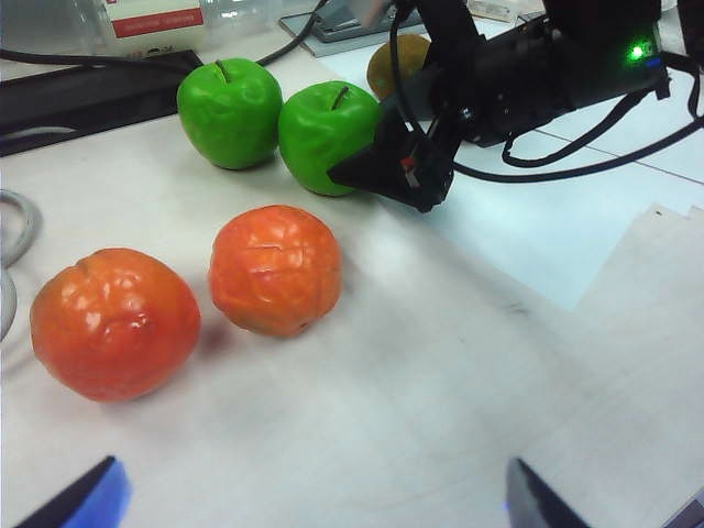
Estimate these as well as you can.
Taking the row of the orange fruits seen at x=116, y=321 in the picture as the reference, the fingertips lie below it.
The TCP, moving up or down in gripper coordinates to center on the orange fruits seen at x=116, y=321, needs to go 5.3 cm down.
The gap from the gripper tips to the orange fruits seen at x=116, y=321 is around 16.7 cm.
